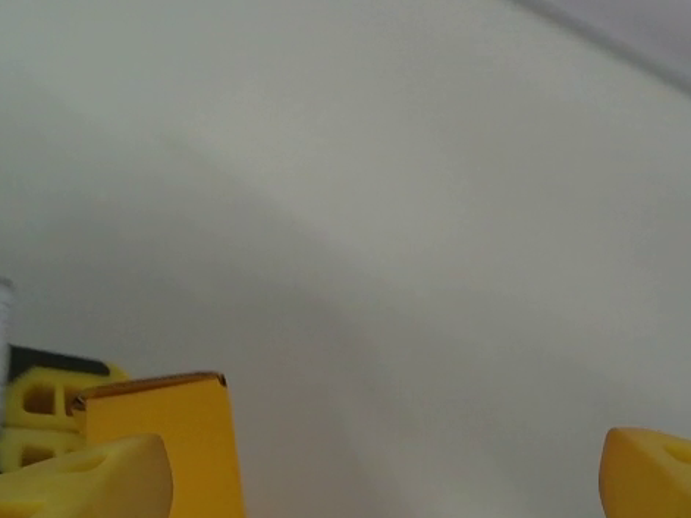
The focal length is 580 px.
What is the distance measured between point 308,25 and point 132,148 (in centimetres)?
15.8

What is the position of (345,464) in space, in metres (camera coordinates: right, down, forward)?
(0.000, 0.092, 0.259)

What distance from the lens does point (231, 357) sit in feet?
0.924

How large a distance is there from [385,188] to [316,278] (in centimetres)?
7.2

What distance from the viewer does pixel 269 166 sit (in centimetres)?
34.3

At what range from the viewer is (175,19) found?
406 millimetres

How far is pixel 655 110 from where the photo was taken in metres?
0.387

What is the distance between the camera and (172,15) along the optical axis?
0.409 metres

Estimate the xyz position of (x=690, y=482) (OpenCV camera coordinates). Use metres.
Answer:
(0.044, 0.028, 0.070)

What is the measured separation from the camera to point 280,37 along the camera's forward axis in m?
0.402

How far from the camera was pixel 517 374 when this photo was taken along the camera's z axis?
0.283m

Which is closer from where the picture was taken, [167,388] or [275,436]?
[167,388]

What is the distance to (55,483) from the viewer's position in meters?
0.077

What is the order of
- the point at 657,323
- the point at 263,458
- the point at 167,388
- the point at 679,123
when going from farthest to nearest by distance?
the point at 679,123, the point at 657,323, the point at 263,458, the point at 167,388

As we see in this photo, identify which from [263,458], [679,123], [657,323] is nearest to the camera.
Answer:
[263,458]

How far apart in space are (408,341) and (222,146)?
16.4 cm

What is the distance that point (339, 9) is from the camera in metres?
0.423

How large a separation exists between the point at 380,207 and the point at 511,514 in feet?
0.564

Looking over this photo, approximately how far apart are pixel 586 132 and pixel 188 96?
0.860 ft

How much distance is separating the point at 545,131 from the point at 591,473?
21.5cm

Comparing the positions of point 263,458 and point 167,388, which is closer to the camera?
point 167,388

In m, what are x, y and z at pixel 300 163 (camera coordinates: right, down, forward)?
(-0.027, -0.057, 0.345)
